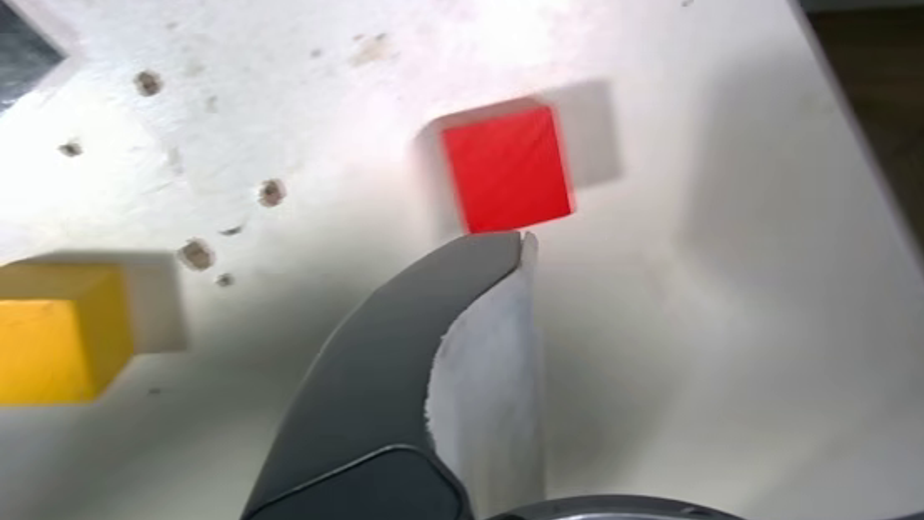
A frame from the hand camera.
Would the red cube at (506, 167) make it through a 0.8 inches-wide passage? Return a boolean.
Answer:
False
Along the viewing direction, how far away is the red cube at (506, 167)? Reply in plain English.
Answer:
Somewhere near 9.0 inches.
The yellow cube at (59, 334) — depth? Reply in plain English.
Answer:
Estimated at 8.7 inches.
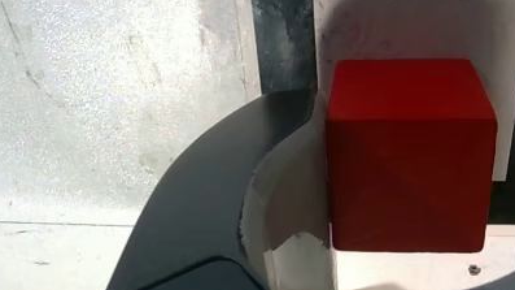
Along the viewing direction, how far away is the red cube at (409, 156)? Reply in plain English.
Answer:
Somewhere near 4.5 inches.
